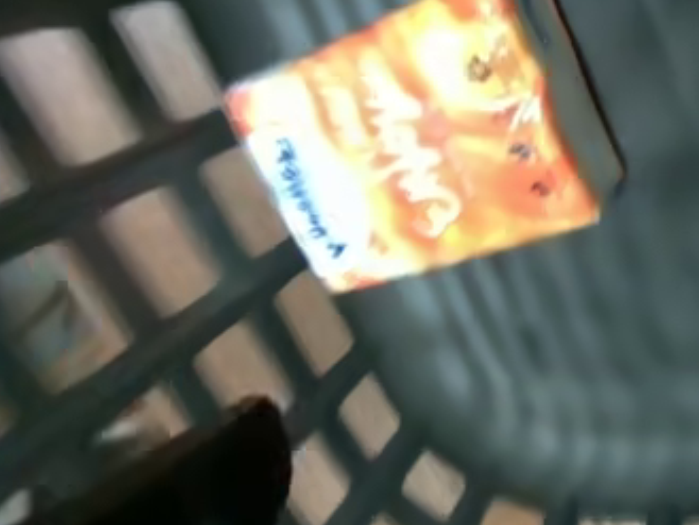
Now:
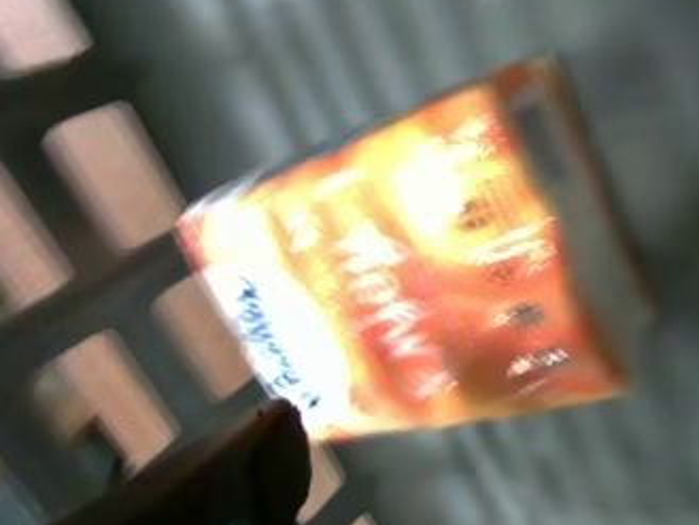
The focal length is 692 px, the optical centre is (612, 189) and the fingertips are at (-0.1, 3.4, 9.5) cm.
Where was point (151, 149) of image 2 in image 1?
[196, 41]
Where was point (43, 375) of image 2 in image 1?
[112, 216]
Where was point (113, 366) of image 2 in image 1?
[167, 216]
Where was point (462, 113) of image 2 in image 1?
out of view
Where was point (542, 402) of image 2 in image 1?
[536, 229]
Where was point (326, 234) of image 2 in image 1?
[356, 95]
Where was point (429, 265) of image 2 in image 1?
[443, 115]
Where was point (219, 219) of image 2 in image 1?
[263, 90]
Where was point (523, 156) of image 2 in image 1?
[519, 23]
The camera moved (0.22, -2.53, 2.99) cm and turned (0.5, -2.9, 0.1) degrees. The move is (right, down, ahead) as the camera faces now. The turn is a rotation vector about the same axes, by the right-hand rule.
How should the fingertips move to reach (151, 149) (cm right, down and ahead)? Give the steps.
Match in image 1: (196, 41)
Lens distortion: small
Corrected for the turn = (196, 41) rotated by (-0.5, 2.9, -0.1) degrees = (243, 52)
Disparity in y = 52 - 149 = -97 px
Pixels from centre = 52 - 189 = -137 px
Depth = (focal length * move down - pixels from centre * move ahead) / disparity = (692 * (-2.53) - (-137) * 2.99) / (-97) = (-1750.76 - (-409.63)) / (-97) = -1341.13 / (-97) = 13.8 cm
Right of the camera = (x - centre x) * depth / focal length = (151 - 612) * 13.8 / 692 = -9.2 cm
Down from the camera = (y - centre y) * depth / focal length = (149 - 189) * 13.8 / 692 = -0.8 cm
Offset = (right, down, depth) - fingertips = (-9.2, -0.8, 13.8) - (-0.1, 3.4, 9.5) = (-9.1, -4.2, 4.3) cm
Between the fingers? no
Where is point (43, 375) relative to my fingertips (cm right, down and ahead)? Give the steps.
Match in image 1: (112, 216)
Lens distortion: small
Corrected for the turn = (112, 216) rotated by (-0.5, 2.9, -0.1) degrees = (163, 222)
Disparity in y = 222 - 375 = -153 px
Pixels from centre = 222 - 189 = 33 px
Depth = (focal length * move down - pixels from centre * move ahead) / disparity = (692 * (-2.53) - 33 * 2.99) / (-153) = (-1750.76 - 98.67) / (-153) = -1849.43 / (-153) = 12.1 cm
Right of the camera: about -10.1 cm
Down from the camera: about 3.3 cm
Offset = (right, down, depth) - fingertips = (-10.1, 3.3, 12.1) - (-0.1, 3.4, 9.5) = (-10.0, -0.1, 2.6) cm
Between the fingers? no
